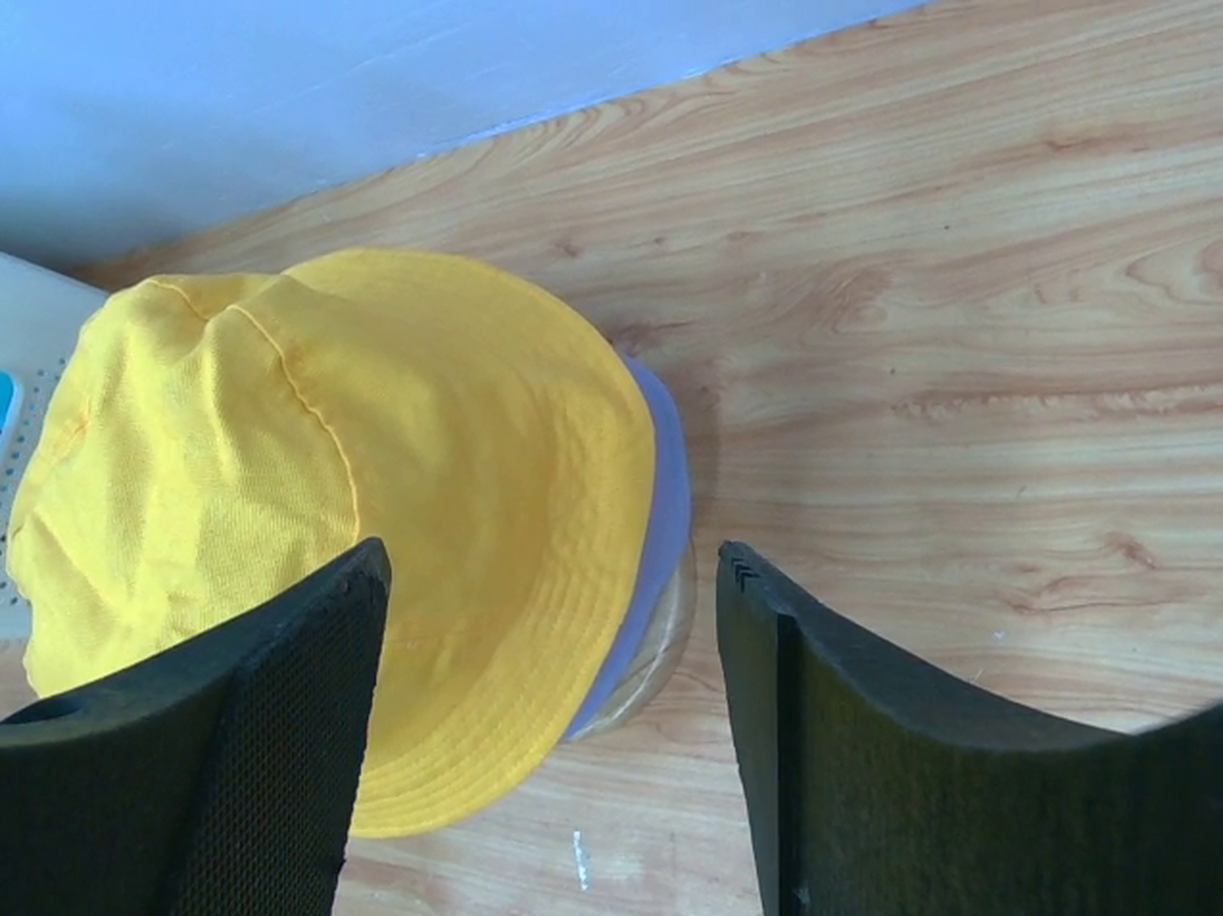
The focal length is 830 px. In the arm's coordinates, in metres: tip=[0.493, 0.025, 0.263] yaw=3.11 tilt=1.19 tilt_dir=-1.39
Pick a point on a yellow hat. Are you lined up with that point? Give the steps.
Yellow hat: at (327, 404)
Spot straight below the gripper: (845, 635)
Offset right in the image ≈ -0.087 m
Offset up in the image ≈ 0.052 m
Image right, in the arm's axes = (cos(yaw), sin(yaw)) = (cos(3.11), sin(3.11)) = (-1.000, 0.032)
Image up, in the arm's axes = (-sin(yaw), cos(yaw)) = (-0.032, -1.000)
Move = offset right × image right + offset up × image up = -0.087 × (-1.000, 0.032) + 0.052 × (-0.032, -1.000) = (0.085, -0.055) m
Target = tip + move = (0.493, 0.025) + (0.085, -0.055) = (0.578, -0.030) m
Distance to move = √(0.085² + (-0.055)²) = 0.101 m
Lined up (within 0.02 m)? 0.101 ≥ 0.02, so no
